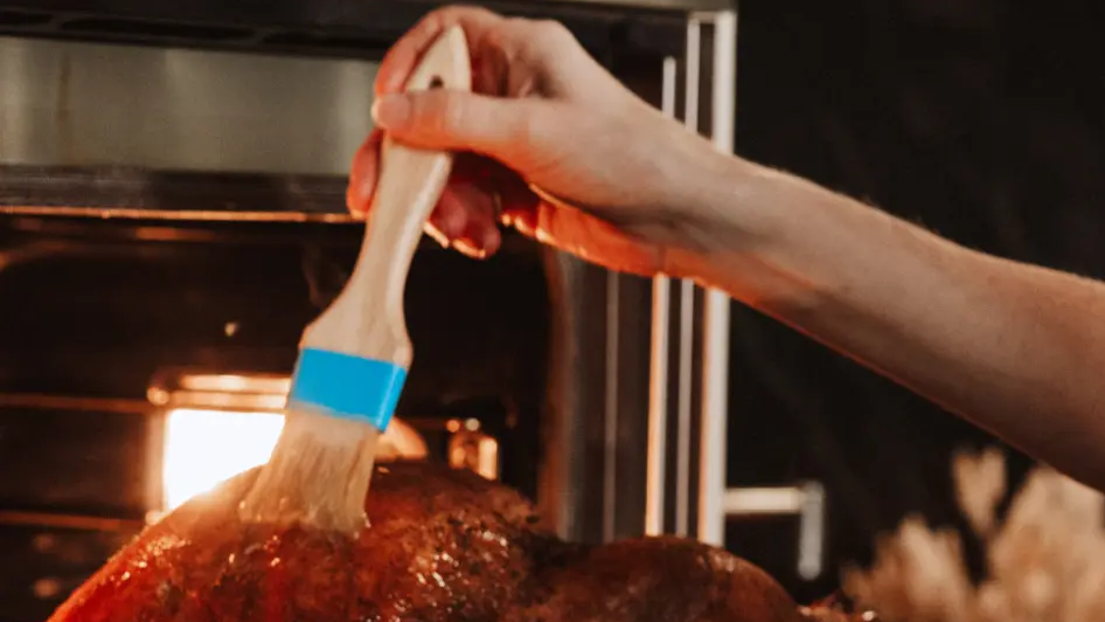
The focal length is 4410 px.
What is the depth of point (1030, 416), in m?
2.07
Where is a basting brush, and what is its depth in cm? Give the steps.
Pixel: (360, 339)
Edges: (299, 523), (457, 28)
Size in pixels = √((457 − 299)² + (523 − 28)²) = 520 px
Real size ≈ 21.0 cm
Depth = focal length × real size / size in pixels = 4410 × 21.0 / 520 = 178.1 cm
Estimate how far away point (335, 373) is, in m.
1.77
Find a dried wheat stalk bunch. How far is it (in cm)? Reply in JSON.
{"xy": [1030, 601], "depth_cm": 315.8}
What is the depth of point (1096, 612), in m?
3.16
